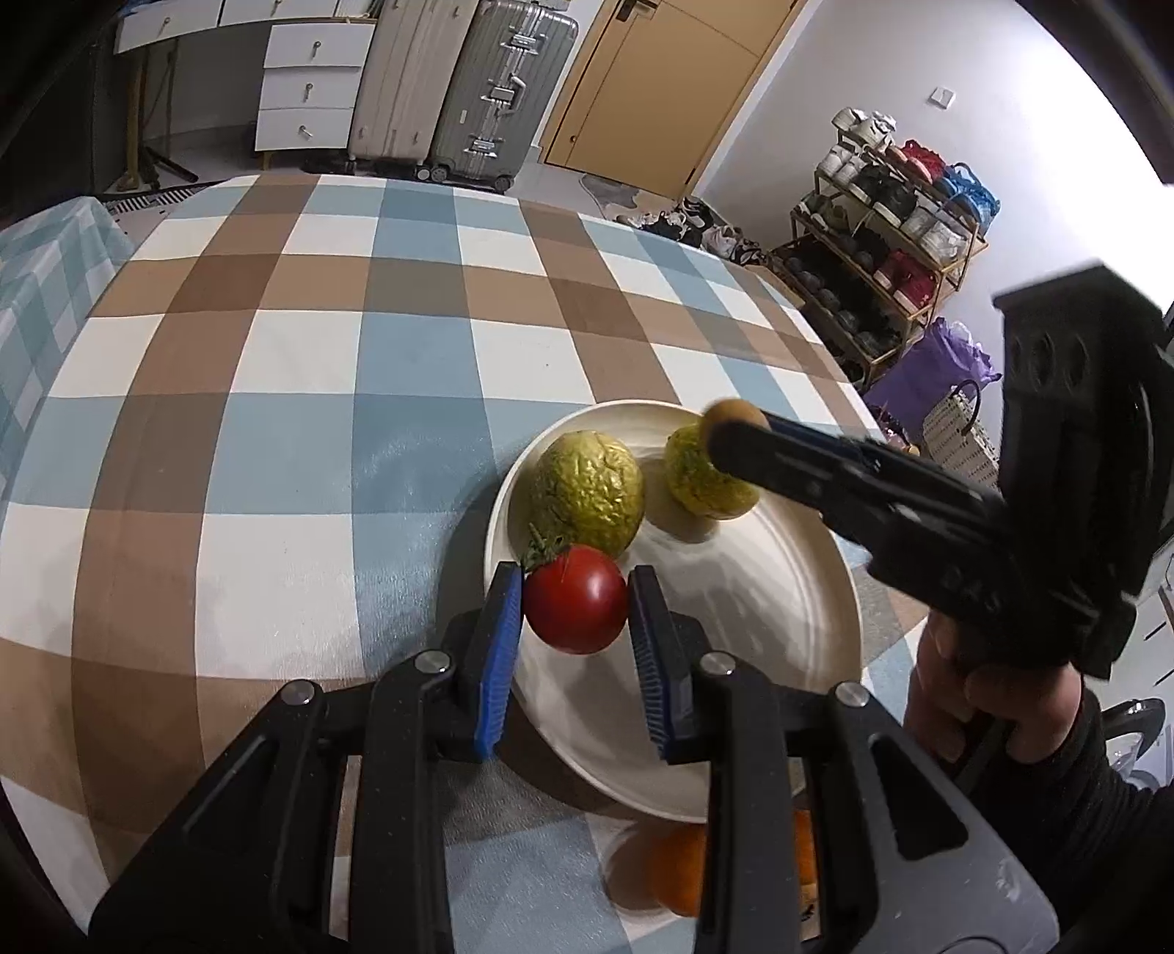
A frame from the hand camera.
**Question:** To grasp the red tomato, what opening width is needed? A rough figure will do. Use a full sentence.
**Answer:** The width across the red tomato works out to 3 cm.

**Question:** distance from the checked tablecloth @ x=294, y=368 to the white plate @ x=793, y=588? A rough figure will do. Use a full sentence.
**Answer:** The estimated distance from the white plate to the checked tablecloth is 30 cm.

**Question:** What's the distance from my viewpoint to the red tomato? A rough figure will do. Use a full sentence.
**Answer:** In camera coordinates, the red tomato has a depth of 11 cm.

